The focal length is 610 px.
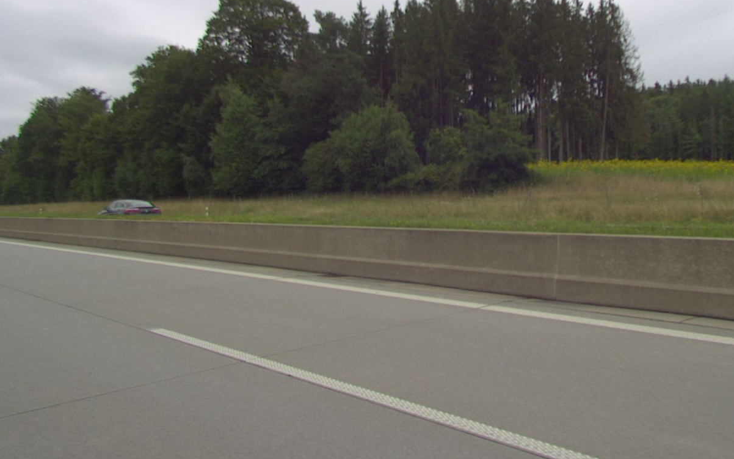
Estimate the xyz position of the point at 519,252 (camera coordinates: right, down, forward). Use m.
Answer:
(2.43, 0.36, 9.50)

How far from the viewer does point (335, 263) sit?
12822 mm

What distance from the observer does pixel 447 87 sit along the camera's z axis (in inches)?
3070

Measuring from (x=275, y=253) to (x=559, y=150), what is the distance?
63698mm

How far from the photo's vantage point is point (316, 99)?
67936 millimetres

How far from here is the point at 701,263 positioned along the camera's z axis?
7412 mm

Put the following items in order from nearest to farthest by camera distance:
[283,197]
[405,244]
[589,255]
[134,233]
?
1. [589,255]
2. [405,244]
3. [134,233]
4. [283,197]

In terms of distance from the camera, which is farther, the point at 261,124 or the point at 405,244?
the point at 261,124

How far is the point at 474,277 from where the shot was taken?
33.1ft

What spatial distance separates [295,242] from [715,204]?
2661cm

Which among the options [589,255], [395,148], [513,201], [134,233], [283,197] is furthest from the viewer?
[283,197]

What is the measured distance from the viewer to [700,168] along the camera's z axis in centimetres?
4451

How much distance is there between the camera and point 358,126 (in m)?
62.2

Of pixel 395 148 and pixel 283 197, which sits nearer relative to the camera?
pixel 395 148

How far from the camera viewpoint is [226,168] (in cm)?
7643

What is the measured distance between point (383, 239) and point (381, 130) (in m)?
47.3

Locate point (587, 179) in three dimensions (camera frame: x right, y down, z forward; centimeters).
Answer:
(1776, -383, 4754)

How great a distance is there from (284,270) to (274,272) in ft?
2.96

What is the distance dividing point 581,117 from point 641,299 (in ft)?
223

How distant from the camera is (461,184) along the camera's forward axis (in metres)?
52.2

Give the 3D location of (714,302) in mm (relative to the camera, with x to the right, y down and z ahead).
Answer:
(4337, 891, 7290)

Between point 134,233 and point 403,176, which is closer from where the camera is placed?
point 134,233

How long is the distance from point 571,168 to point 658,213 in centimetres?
2384
